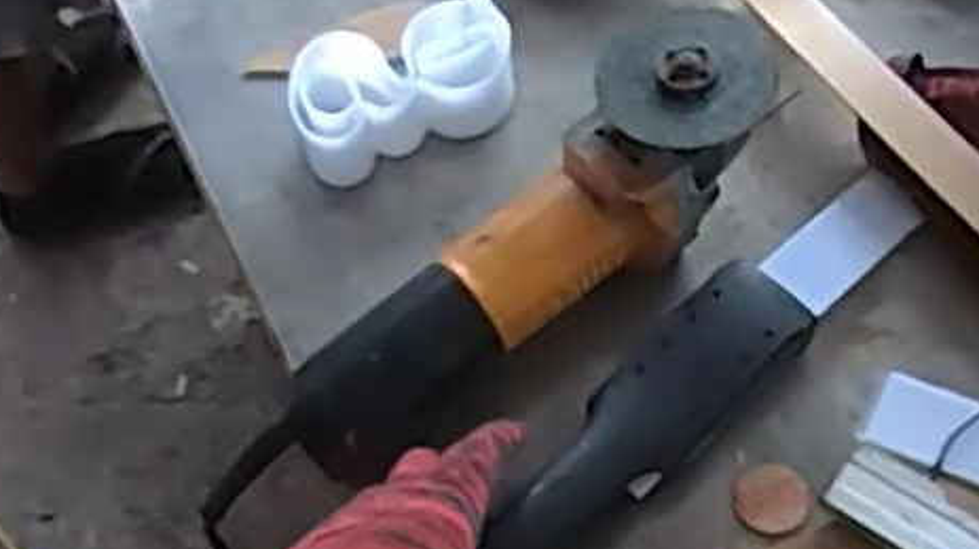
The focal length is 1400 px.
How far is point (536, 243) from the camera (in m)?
0.640
